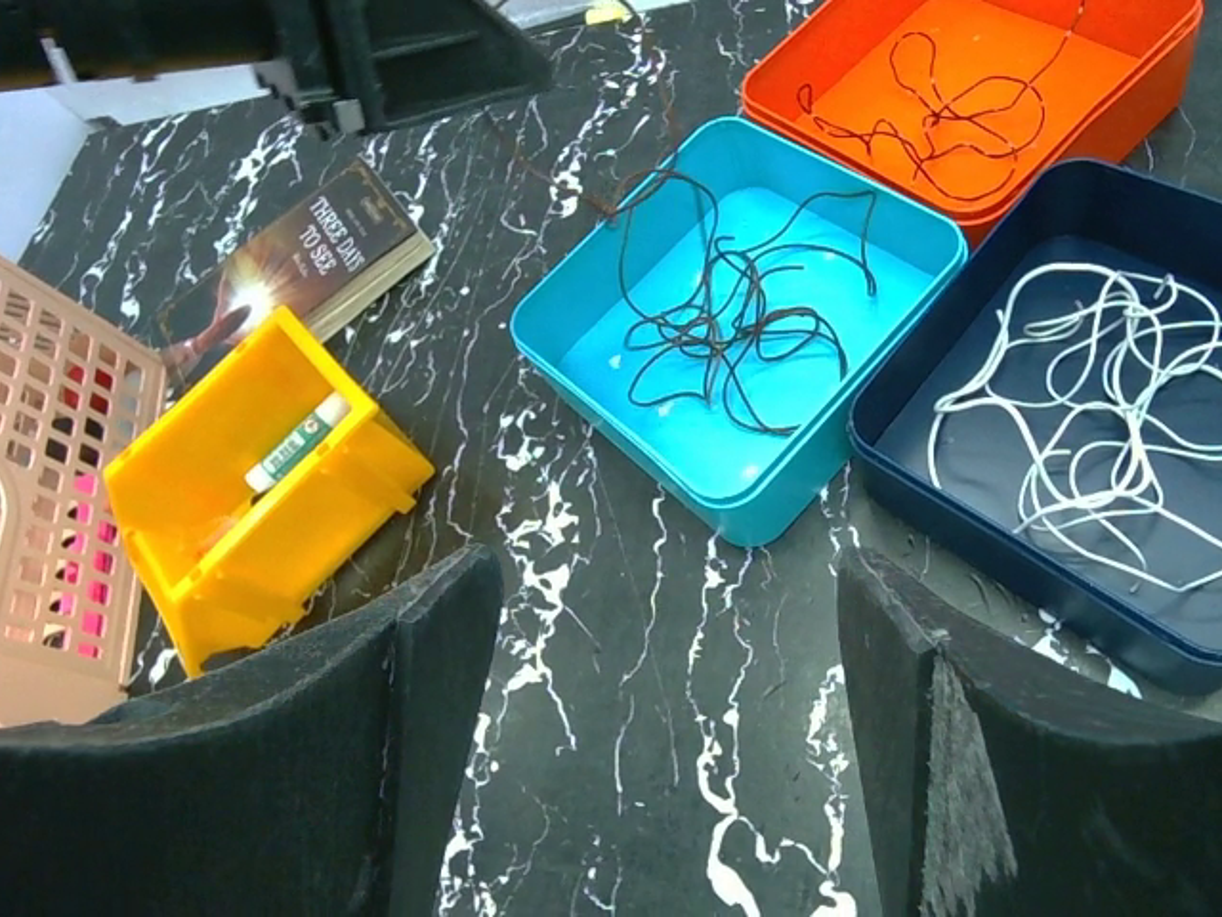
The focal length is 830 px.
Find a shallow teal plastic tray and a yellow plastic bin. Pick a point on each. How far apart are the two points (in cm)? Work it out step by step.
Shallow teal plastic tray: at (577, 339), depth ≈ 50.6 cm
Yellow plastic bin: at (235, 554), depth ≈ 42.3 cm
Difference in the image plane ≈ 20.5 cm
Depth difference = 50.6 − 42.3 = 8.3 cm
Straight-line distance = √(difference in the image plane² + depth difference²) = √(20.5² + 8.3²) = 22.1 cm
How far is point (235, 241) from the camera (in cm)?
66.7
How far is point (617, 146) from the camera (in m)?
0.580
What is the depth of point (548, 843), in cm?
38.5
